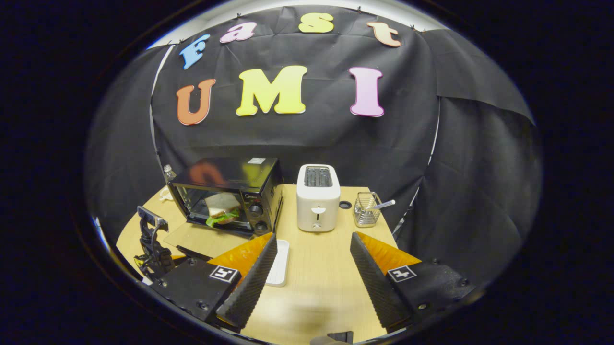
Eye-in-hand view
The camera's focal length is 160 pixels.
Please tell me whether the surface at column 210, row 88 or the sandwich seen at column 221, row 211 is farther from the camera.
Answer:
The surface at column 210, row 88
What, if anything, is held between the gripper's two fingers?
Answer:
Nothing
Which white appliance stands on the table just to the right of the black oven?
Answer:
A white toaster stands to the right of the black oven.
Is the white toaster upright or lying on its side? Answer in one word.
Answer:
Upright
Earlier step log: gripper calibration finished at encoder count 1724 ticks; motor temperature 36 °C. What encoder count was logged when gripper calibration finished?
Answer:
1724 ticks
